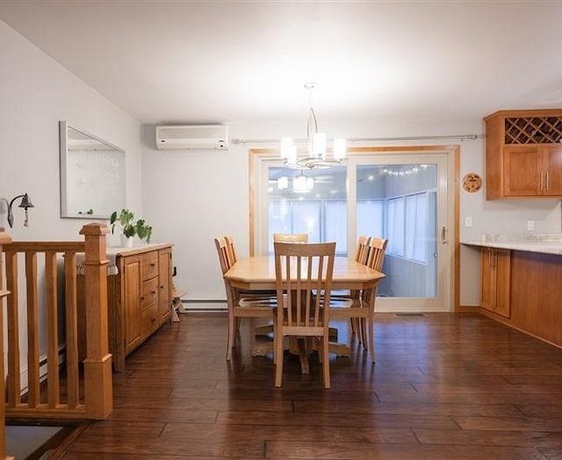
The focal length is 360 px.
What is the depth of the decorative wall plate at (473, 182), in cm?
435.2
